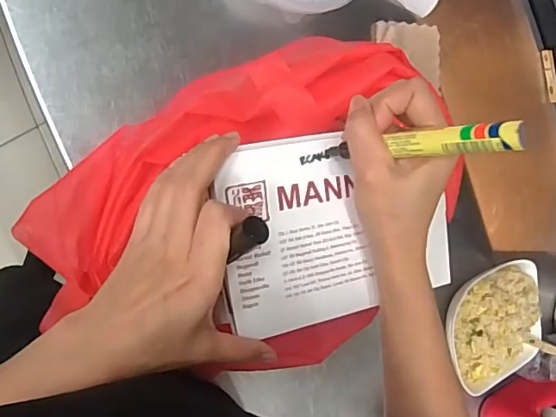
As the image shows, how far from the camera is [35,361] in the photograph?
28.0cm

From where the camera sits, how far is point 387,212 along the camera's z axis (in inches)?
11.97

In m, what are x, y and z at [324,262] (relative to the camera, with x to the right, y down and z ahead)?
(0.031, 0.036, 0.354)

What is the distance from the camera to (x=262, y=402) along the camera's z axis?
0.517 metres

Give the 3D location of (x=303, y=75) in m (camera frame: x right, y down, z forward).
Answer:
(0.019, -0.104, 0.408)

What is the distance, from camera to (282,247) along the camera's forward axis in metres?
0.340

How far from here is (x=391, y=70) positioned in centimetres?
40.5

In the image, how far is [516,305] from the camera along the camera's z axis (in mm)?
572

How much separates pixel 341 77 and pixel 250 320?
0.201 meters

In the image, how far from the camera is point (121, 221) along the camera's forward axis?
0.363m

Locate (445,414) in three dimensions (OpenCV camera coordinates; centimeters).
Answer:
(12.0, 15.1, 35.2)

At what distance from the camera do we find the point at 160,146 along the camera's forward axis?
14.99 inches

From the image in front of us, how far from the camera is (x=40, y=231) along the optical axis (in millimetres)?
358

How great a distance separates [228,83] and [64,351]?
0.236 metres

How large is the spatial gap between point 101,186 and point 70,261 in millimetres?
58
